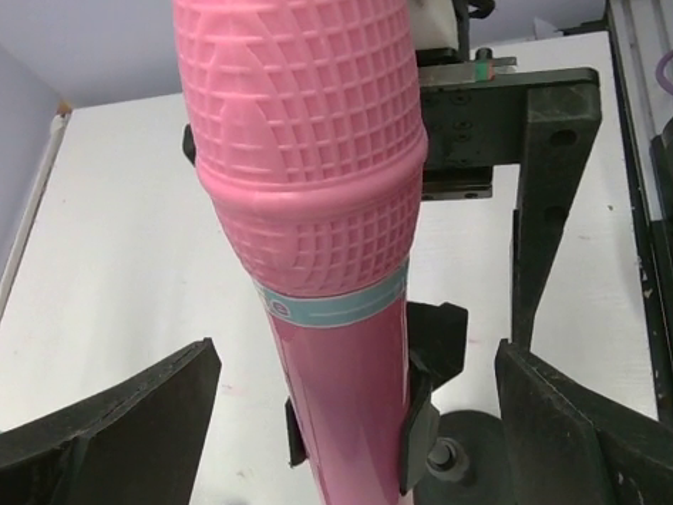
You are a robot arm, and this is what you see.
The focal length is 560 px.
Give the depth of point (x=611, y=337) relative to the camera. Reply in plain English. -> Estimated at 456 mm.
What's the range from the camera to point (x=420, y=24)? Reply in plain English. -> Looks like 170 mm.
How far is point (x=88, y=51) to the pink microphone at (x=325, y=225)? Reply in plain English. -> Just about 776 mm.
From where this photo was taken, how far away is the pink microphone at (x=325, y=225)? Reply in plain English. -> 109 mm, roughly.
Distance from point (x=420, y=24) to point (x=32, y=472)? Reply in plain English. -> It comes to 151 mm.
